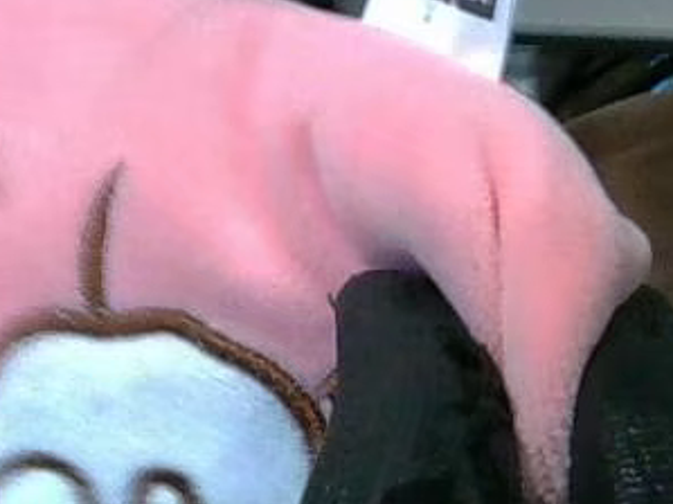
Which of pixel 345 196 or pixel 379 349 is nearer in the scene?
pixel 379 349

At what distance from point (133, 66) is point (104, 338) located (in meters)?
0.038

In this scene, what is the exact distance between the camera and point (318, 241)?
4.10 inches

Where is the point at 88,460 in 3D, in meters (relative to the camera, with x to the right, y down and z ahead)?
(-0.031, 0.027, 0.122)

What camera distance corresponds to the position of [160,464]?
0.387 feet

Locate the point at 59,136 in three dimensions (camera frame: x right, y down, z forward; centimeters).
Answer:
(-3.8, -1.6, 13.1)

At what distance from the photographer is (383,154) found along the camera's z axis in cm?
9.0

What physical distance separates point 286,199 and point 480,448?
0.171ft

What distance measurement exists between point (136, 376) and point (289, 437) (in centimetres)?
2.3

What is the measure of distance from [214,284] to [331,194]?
0.022 metres

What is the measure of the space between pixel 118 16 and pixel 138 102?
0.060 feet

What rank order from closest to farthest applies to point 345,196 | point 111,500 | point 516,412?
point 516,412
point 345,196
point 111,500

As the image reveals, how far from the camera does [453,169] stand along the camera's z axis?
0.267 ft

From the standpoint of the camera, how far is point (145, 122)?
124 mm

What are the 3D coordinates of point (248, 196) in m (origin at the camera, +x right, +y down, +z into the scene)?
(-0.010, -0.007, 0.111)

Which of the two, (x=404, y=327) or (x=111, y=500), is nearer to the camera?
(x=404, y=327)

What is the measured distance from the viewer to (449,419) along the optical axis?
6.3 centimetres

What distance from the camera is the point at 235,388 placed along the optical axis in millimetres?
113

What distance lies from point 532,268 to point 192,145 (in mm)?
58

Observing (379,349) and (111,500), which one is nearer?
(379,349)

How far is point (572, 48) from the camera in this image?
2.744ft

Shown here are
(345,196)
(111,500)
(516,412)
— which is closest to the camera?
(516,412)

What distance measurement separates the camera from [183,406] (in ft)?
0.382
